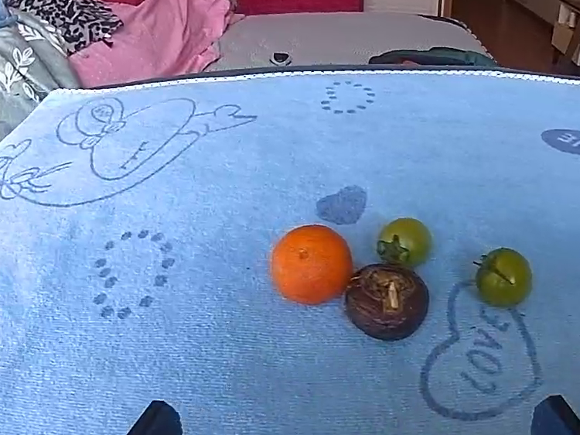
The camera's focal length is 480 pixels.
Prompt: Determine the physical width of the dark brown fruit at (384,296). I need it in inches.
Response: The true width of the dark brown fruit at (384,296) is 1.5 inches.

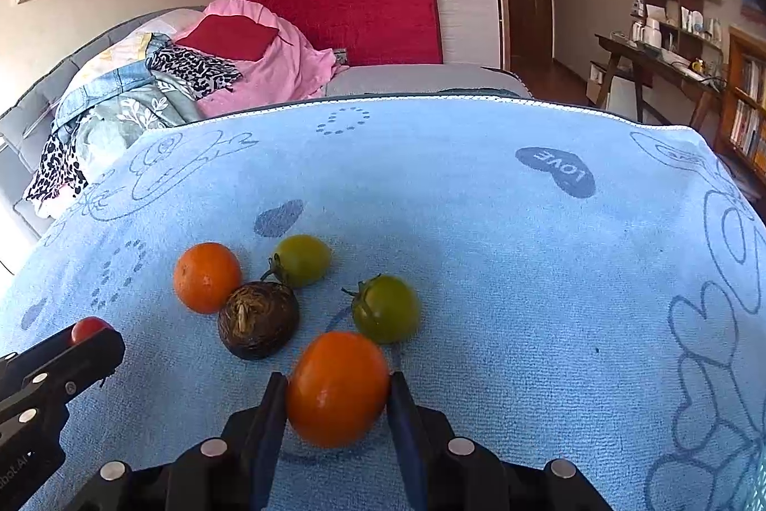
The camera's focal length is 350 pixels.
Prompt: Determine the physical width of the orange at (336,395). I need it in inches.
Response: The true width of the orange at (336,395) is 1.3 inches.

